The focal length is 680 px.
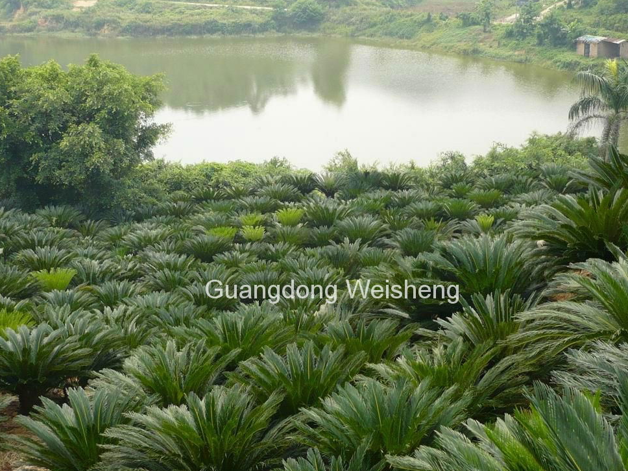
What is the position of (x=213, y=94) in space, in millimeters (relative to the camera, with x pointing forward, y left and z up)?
(43741, 6301, 8779)

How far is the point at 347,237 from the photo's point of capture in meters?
10.3

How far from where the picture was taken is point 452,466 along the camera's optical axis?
2.11 m

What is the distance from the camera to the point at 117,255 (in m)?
10.5

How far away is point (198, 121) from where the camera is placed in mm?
38700

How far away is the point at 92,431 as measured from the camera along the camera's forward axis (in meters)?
3.80

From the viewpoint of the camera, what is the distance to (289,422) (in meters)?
3.81

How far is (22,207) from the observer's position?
1931 cm

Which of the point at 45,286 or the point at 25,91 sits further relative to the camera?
the point at 25,91

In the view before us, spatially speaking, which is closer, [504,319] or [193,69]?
[504,319]

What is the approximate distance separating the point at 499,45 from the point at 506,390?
2136 inches

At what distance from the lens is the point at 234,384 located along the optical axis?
4224 millimetres

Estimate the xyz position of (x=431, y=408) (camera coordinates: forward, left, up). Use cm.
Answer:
(337, -59, -87)

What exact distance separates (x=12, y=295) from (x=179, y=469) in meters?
5.16

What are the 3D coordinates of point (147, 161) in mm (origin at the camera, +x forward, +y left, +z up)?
(23045, 5510, 2433)

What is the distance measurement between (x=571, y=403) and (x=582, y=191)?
10.2 m

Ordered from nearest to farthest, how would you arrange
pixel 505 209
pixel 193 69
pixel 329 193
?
1. pixel 505 209
2. pixel 329 193
3. pixel 193 69

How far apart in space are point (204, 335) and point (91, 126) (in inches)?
582

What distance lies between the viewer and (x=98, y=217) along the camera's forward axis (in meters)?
18.8

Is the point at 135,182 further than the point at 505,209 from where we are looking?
Yes

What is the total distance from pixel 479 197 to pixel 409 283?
6.85 metres

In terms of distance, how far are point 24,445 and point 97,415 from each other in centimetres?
41

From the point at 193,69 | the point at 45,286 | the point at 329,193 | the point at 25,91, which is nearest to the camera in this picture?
the point at 45,286
